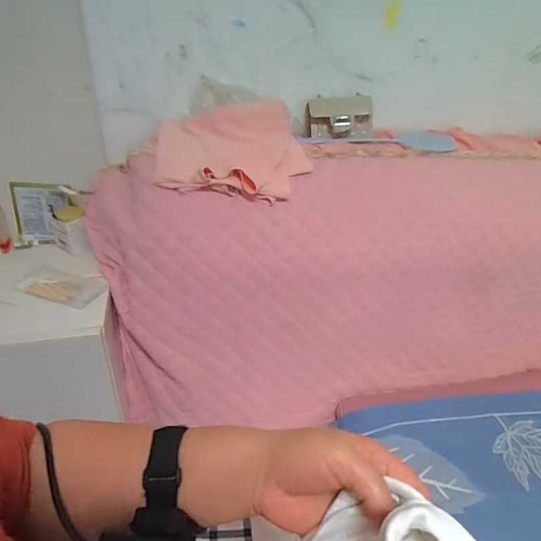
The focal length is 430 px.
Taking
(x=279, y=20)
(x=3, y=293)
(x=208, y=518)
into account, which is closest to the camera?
(x=208, y=518)

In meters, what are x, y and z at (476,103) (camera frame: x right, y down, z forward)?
(0.497, -0.403, 1.031)

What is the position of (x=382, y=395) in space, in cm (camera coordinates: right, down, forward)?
(26.2, 29.2, 100.3)

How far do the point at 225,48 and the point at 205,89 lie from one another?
4.20 inches

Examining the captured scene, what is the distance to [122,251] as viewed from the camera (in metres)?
0.817

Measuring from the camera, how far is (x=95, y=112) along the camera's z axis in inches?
31.55

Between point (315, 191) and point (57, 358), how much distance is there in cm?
53.5

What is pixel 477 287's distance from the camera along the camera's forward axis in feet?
3.066

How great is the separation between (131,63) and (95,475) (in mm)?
760

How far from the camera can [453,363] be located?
3.368ft

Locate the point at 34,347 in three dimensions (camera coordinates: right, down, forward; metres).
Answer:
(-0.382, 0.124, 0.707)

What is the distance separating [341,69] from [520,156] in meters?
0.433

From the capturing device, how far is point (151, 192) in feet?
2.563

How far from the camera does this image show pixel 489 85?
1.000 meters

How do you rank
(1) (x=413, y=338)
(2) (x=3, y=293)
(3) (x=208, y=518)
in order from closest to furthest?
(3) (x=208, y=518) → (2) (x=3, y=293) → (1) (x=413, y=338)

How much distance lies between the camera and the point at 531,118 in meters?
1.101

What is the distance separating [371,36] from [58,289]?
2.620 feet

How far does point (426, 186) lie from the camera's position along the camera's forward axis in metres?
0.861

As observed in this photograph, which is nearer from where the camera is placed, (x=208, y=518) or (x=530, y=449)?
(x=208, y=518)

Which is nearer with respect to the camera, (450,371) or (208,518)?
(208,518)

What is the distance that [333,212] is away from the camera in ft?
2.634

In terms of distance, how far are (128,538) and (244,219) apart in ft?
1.822

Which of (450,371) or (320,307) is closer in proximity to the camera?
(320,307)
